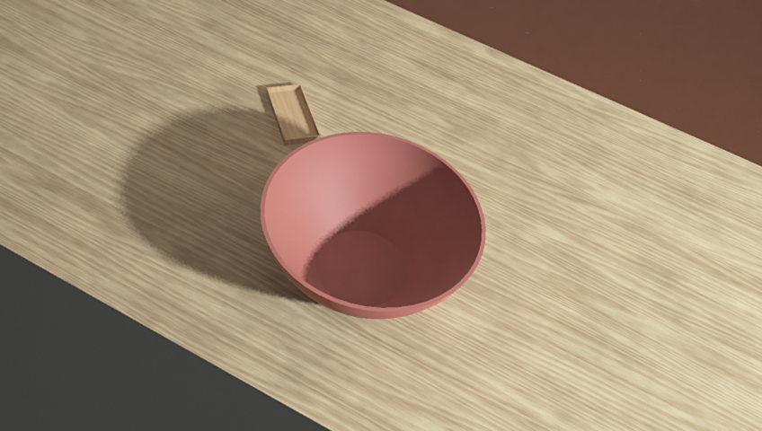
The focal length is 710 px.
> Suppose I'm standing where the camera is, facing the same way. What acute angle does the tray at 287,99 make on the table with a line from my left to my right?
about 71 deg
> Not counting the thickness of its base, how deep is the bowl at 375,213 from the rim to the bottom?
about 0.09 m
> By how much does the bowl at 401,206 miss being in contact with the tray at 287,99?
about 0.11 m
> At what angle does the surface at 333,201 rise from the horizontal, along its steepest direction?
about 53 deg
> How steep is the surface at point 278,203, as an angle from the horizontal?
about 64 deg
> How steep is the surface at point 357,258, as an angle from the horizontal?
about 0 deg
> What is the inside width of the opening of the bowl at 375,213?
about 0.21 m
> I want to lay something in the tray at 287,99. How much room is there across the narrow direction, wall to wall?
about 0.04 m
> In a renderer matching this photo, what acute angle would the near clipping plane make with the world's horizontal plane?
about 40 deg
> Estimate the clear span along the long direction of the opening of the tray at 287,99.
about 0.09 m
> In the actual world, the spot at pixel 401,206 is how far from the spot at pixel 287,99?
about 0.24 m
